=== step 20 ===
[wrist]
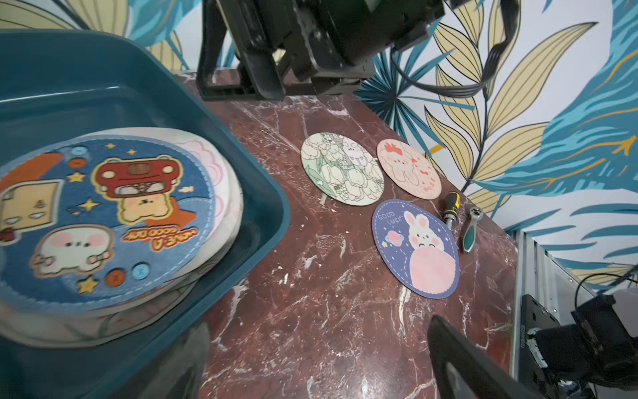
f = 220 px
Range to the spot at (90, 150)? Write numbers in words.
Twenty-four centimetres
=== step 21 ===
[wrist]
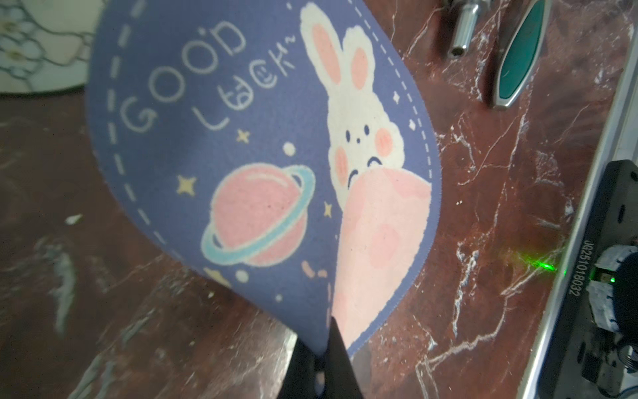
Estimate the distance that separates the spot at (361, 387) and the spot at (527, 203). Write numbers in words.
Eighteen centimetres
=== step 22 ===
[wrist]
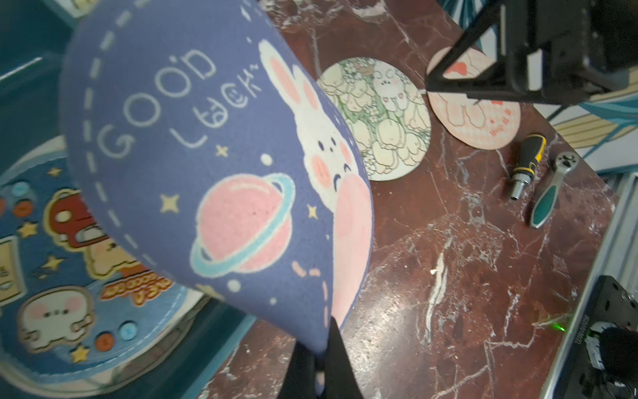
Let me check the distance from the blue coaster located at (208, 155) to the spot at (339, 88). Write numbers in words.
Thirty centimetres
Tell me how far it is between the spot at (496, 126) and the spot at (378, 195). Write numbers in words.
Twenty-four centimetres
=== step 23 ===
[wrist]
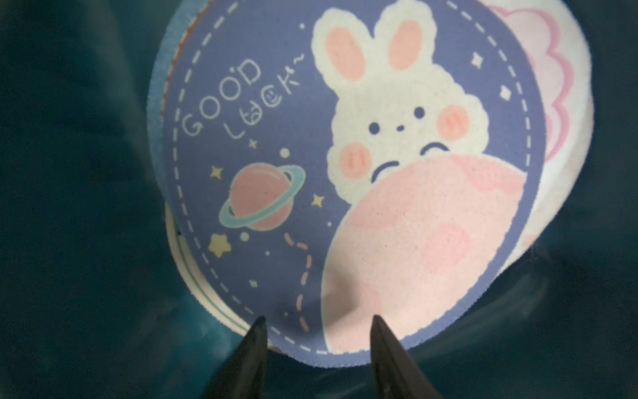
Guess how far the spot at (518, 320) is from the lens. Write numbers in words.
Fourteen centimetres
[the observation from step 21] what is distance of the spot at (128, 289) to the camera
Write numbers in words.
Eleven centimetres
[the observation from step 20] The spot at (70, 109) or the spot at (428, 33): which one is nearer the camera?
The spot at (428, 33)
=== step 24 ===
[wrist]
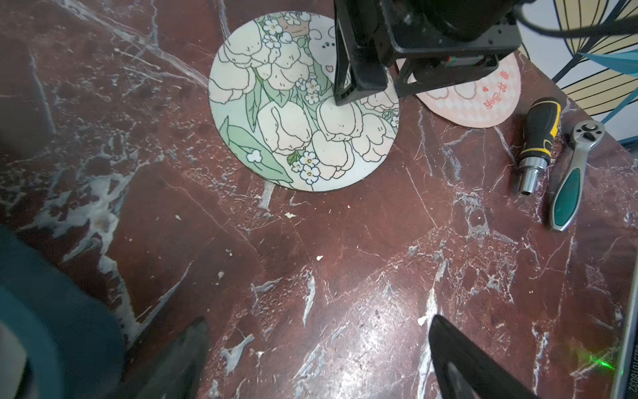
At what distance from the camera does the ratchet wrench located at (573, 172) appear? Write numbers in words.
Twenty-five centimetres
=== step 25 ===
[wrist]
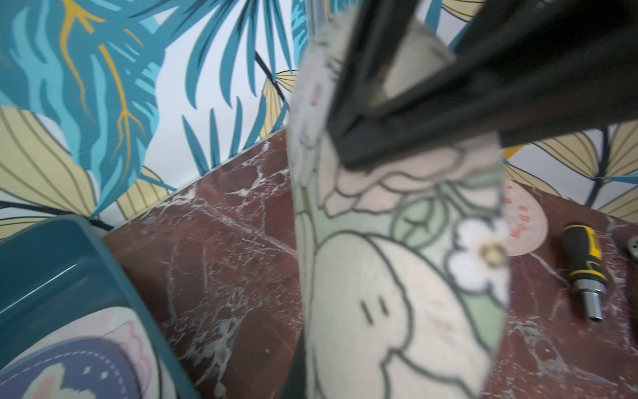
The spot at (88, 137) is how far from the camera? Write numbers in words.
Thirty-two centimetres
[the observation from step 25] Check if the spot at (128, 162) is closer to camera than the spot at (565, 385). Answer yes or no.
No
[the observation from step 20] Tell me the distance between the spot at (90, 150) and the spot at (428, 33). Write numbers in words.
Thirty-three centimetres
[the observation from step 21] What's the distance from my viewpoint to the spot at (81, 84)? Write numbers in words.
Ten centimetres
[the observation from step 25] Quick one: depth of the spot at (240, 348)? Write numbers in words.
Twenty-three centimetres
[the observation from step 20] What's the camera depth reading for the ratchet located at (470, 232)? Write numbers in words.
Forty-six centimetres
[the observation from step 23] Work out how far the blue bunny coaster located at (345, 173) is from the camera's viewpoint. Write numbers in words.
Ten centimetres
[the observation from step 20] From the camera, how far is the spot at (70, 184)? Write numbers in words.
Twenty-one centimetres
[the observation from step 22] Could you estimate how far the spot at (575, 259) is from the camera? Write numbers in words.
Thirty-four centimetres
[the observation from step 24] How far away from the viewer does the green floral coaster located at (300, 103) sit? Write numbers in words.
Twenty-one centimetres
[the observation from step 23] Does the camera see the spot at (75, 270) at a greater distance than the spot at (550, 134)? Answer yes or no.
No
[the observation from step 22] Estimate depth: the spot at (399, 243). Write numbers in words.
Twenty-nine centimetres
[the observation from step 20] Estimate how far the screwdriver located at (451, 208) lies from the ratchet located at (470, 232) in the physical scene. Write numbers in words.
Six centimetres
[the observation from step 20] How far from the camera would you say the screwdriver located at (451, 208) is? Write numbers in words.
Forty-seven centimetres
